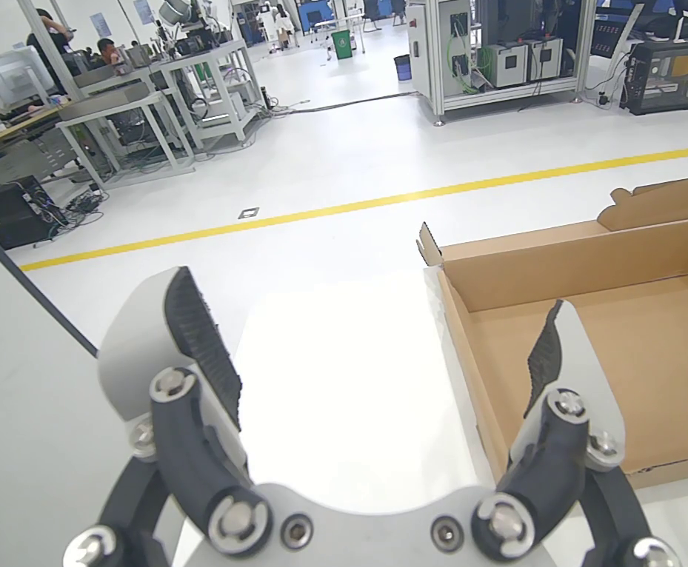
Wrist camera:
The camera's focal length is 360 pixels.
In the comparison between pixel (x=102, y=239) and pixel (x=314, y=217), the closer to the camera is pixel (x=314, y=217).
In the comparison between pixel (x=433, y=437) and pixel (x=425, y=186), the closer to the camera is pixel (x=433, y=437).
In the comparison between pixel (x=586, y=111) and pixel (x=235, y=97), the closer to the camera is pixel (x=586, y=111).
